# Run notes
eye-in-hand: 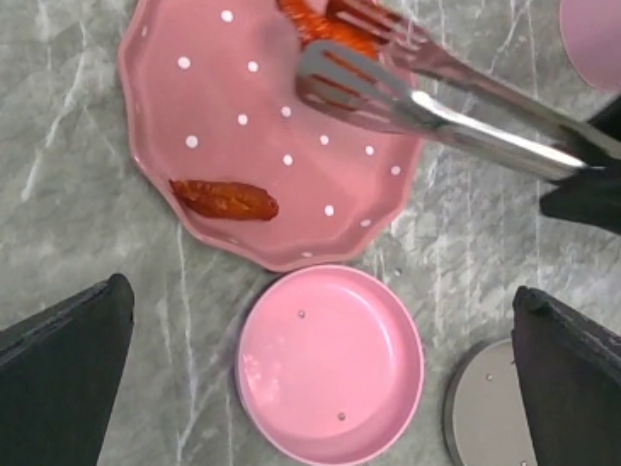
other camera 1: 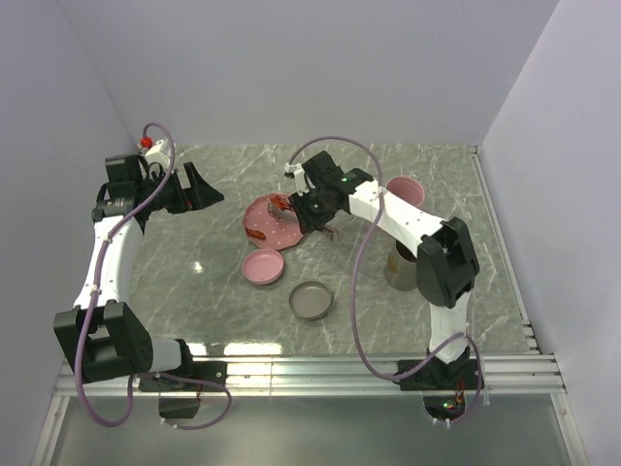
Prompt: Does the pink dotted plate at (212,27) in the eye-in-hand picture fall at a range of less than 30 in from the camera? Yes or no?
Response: Yes.

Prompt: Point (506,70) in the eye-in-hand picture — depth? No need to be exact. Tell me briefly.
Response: Point (506,70) in the eye-in-hand picture sits about 20 in away.

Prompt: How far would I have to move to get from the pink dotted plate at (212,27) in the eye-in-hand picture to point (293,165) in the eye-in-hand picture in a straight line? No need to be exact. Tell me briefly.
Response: Best guess: 4 in.

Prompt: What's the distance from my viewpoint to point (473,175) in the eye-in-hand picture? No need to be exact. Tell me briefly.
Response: It's about 19 in away.

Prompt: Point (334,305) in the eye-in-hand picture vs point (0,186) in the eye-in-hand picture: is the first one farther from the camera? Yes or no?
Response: Yes.

